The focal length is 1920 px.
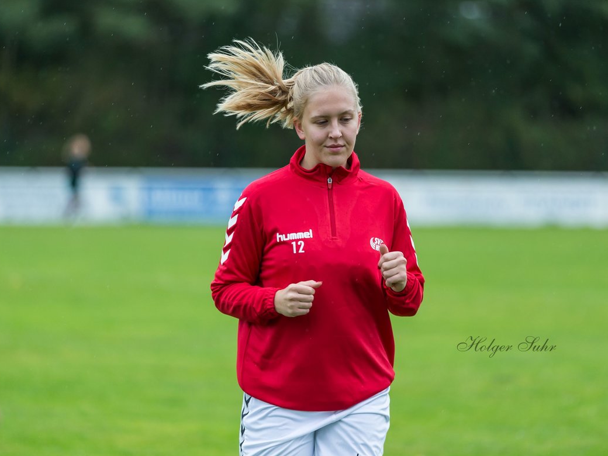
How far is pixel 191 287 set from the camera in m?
29.0

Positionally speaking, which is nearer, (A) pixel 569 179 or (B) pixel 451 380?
(B) pixel 451 380

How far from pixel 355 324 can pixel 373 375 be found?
0.82 feet

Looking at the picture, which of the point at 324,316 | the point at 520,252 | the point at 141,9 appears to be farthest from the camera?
the point at 141,9

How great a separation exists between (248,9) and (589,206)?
93.6ft

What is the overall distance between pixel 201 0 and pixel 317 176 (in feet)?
222

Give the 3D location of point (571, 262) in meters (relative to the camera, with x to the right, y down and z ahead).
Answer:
(4.94, 0.64, 35.34)

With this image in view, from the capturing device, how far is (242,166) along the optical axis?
7576 centimetres

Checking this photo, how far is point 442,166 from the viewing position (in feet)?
251

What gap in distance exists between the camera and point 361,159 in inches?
2937

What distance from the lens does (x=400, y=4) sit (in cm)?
7893

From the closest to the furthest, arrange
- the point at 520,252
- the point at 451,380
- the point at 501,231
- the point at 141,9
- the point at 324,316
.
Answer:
the point at 324,316 < the point at 451,380 < the point at 520,252 < the point at 501,231 < the point at 141,9

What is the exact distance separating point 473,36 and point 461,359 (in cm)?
6058

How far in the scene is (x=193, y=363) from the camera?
62.9 ft

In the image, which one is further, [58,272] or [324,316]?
[58,272]

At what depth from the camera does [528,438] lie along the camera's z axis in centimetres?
1399

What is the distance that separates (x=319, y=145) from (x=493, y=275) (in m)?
24.6

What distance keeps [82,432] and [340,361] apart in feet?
22.7

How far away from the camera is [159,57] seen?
79456 mm

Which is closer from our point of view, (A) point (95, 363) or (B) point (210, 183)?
(A) point (95, 363)

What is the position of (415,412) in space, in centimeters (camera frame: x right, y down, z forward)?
(91, 150, 1562)

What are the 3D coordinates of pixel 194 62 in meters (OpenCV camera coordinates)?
(-4.55, -6.92, 79.95)

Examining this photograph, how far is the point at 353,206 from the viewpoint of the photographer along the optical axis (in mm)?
7733
